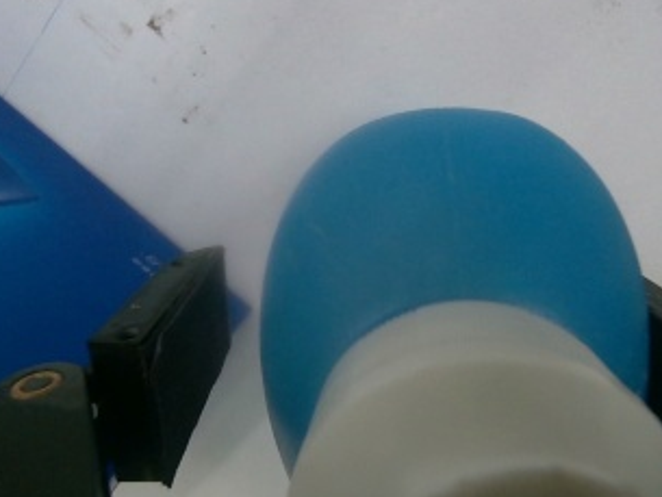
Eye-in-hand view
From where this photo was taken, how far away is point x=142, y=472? Somewhere near 0.074 metres.
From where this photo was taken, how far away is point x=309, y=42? Somewhere near 0.210 metres.
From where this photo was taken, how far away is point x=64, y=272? Somewhere near 0.166 metres.
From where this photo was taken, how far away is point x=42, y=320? Somewhere near 0.143 metres.
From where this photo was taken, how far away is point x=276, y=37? Somewhere near 0.211 metres.
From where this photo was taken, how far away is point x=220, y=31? Somewhere near 0.212 metres.
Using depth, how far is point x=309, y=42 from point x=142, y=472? roughly 0.188 metres
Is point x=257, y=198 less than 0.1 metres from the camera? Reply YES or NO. NO
